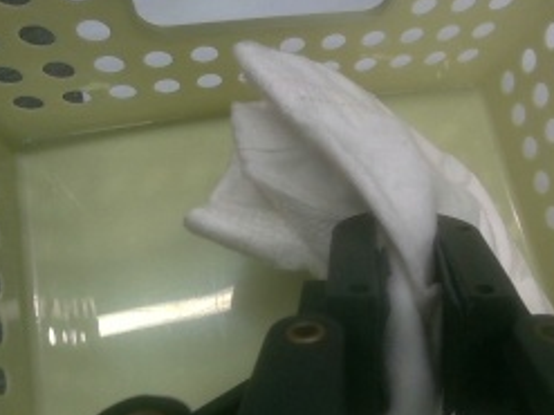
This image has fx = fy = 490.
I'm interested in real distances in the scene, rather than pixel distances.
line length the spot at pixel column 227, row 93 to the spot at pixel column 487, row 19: 4.0 inches
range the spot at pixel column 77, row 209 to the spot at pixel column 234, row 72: 3.0 inches
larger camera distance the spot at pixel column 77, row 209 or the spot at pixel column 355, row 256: the spot at pixel column 77, row 209
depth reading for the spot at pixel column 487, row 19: 6.9 inches
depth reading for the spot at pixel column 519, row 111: 7.4 inches
